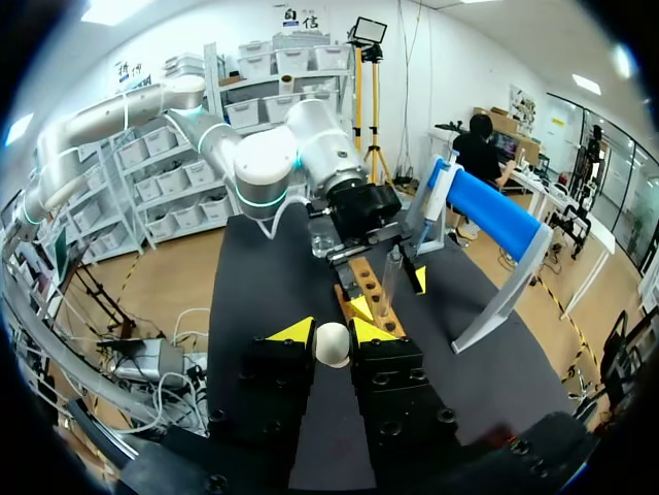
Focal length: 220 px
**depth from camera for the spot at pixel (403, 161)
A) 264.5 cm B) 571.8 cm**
A) 264.5 cm

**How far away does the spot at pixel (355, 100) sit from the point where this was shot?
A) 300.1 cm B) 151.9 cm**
B) 151.9 cm

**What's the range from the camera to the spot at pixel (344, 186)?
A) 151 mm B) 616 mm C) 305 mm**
C) 305 mm

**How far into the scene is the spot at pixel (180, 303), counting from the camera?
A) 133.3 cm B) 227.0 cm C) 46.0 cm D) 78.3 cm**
A) 133.3 cm

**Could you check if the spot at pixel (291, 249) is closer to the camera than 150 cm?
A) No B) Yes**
B) Yes

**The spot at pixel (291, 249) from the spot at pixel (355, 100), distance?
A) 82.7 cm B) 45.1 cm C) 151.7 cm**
C) 151.7 cm

